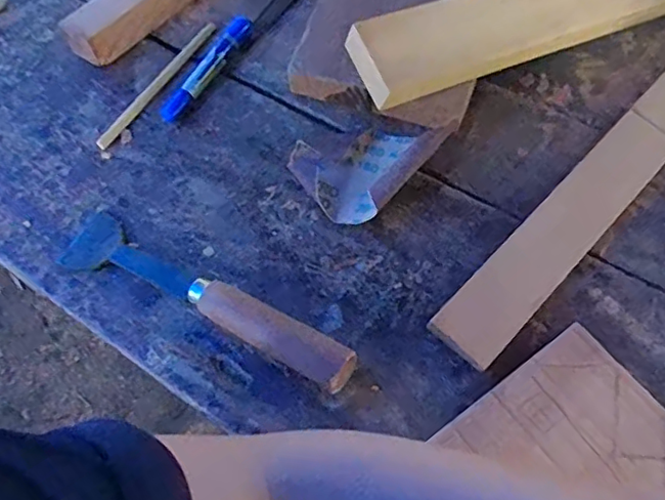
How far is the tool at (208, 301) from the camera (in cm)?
44.8
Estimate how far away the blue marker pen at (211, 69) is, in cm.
56.5
